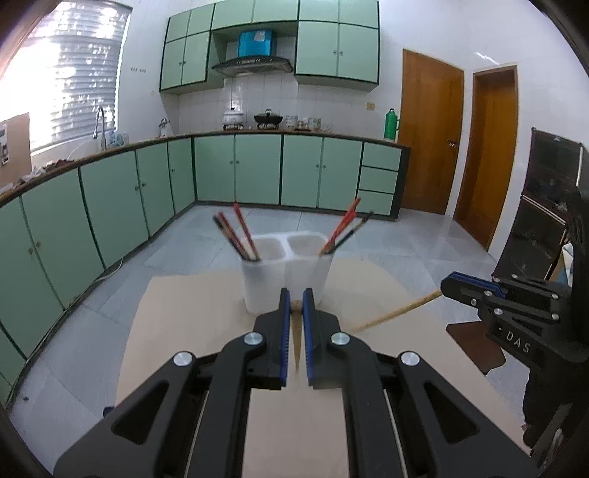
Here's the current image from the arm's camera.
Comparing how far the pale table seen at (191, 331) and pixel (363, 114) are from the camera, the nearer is the pale table seen at (191, 331).
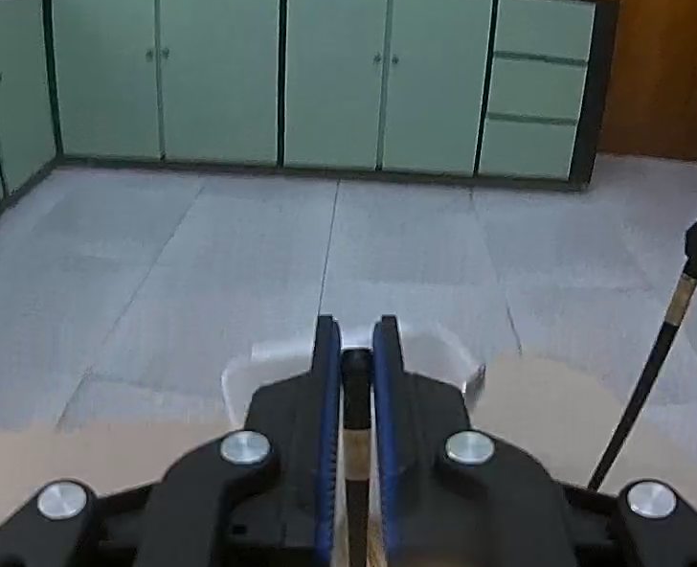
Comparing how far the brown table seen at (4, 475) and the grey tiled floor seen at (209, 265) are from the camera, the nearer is the brown table.
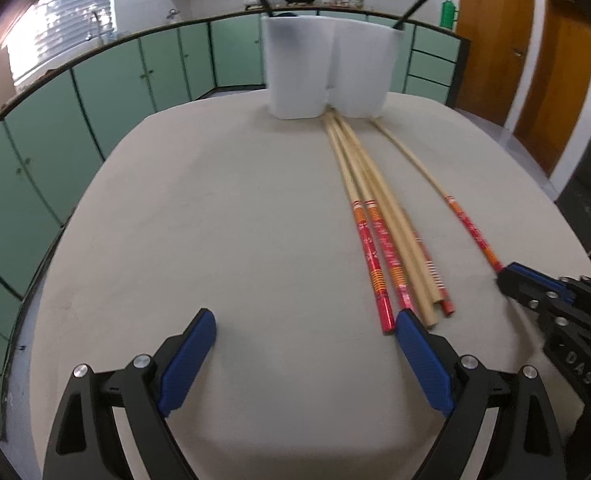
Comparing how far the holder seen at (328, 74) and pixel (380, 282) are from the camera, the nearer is pixel (380, 282).
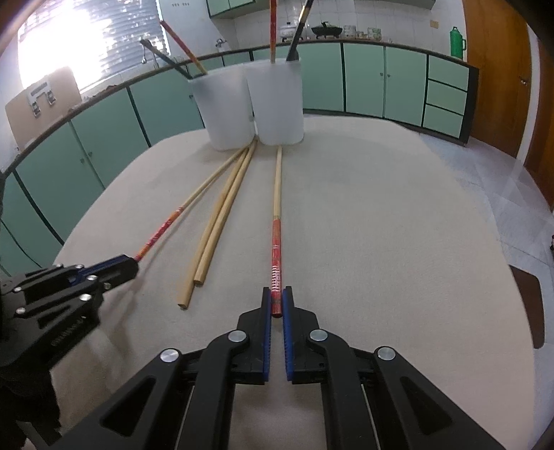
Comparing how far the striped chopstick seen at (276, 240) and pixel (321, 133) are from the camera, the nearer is the striped chopstick seen at (276, 240).
